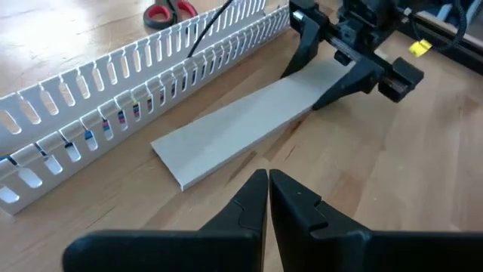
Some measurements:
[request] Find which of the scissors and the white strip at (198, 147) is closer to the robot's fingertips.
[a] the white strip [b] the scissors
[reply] a
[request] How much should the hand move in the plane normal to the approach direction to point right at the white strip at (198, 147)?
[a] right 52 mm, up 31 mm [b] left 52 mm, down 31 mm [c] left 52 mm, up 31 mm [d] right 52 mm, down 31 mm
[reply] b
